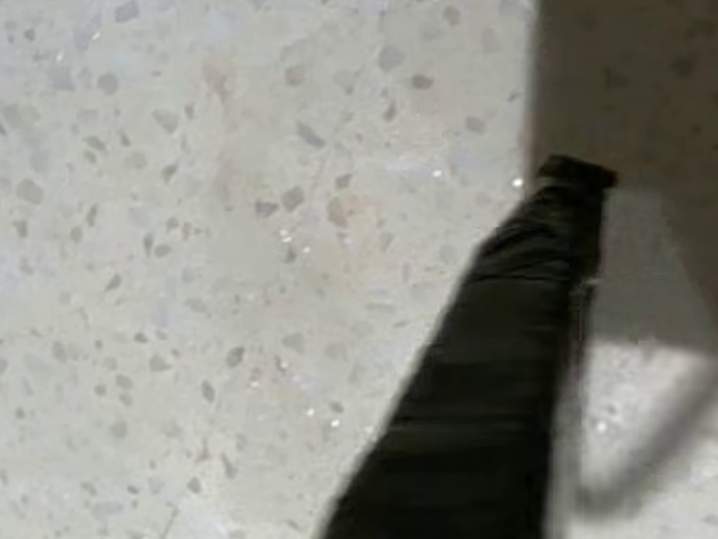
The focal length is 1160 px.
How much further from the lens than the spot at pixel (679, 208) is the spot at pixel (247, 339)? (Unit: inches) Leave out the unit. 1.5
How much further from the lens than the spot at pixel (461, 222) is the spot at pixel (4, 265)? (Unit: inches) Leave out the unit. 1.4
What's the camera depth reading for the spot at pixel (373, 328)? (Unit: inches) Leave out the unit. 7.3
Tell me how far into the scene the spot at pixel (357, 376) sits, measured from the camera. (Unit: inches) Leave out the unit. 7.5
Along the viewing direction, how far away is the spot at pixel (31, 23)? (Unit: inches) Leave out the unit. 7.5
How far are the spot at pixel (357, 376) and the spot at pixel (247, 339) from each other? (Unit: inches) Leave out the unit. 0.8
